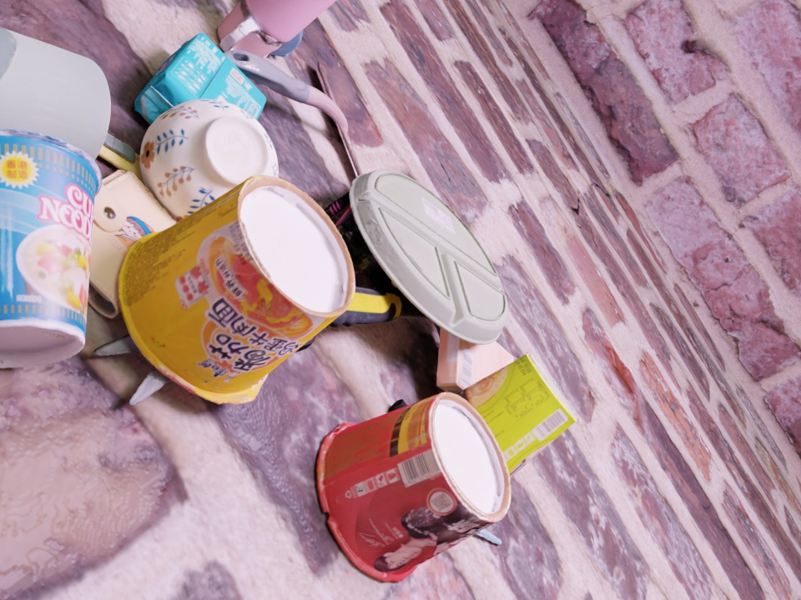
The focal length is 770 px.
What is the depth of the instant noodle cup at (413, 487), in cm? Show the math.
Edge pixels: (329, 529), (490, 430)
True size ≈ 15.5 cm
Size in pixels = √((490 - 329)² + (529 - 430)²) = 189 px
Depth = focal length × true size / size in pixels = 770 × 15.5 / 189 = 63.1 cm
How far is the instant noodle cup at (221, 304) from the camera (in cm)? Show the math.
Edge pixels: (150, 364), (317, 203)
True size ≈ 16.2 cm
Size in pixels = √((317 - 150)² + (364 - 203)²) = 232 px
Depth = focal length × true size / size in pixels = 770 × 16.2 / 232 = 53.8 cm
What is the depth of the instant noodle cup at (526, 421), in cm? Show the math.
Edge pixels: (498, 370), (543, 447)
True size ≈ 8.9 cm
Size in pixels = √((543 - 498)² + (447 - 370)²) = 89 px
Depth = focal length × true size / size in pixels = 770 × 8.9 / 89 = 77.0 cm
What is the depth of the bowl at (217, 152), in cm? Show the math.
Edge pixels: (142, 180), (263, 127)
True size ≈ 10.6 cm
Size in pixels = √((263 - 142)² + (180 - 127)²) = 132 px
Depth = focal length × true size / size in pixels = 770 × 10.6 / 132 = 61.8 cm
